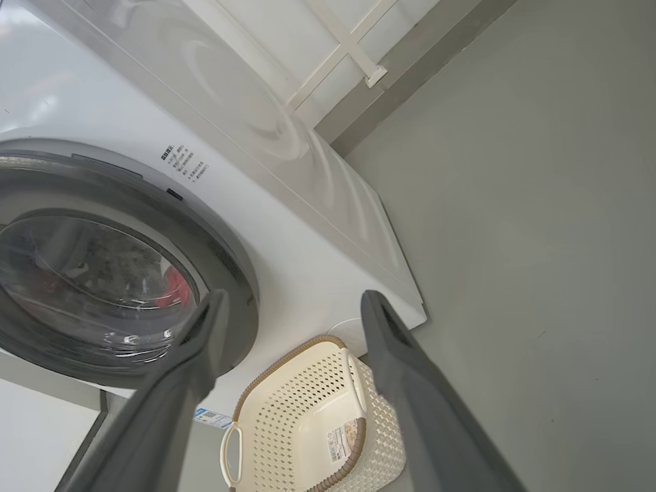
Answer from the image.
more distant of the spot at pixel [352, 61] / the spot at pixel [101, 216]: the spot at pixel [352, 61]
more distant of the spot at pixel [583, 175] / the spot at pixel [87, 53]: the spot at pixel [583, 175]
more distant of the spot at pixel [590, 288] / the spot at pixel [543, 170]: the spot at pixel [543, 170]
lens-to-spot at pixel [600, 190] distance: 52 centimeters
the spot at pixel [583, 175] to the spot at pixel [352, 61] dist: 84 centimeters
